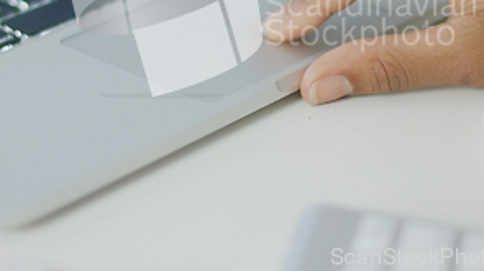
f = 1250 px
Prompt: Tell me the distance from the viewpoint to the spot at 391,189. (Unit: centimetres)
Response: Approximately 37.4 centimetres.

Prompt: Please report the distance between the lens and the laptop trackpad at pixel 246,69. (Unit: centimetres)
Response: Approximately 41.0 centimetres.

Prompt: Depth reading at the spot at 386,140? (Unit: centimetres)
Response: Approximately 39.2 centimetres.

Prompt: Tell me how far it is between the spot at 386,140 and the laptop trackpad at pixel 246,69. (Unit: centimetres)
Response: Approximately 5.2 centimetres.

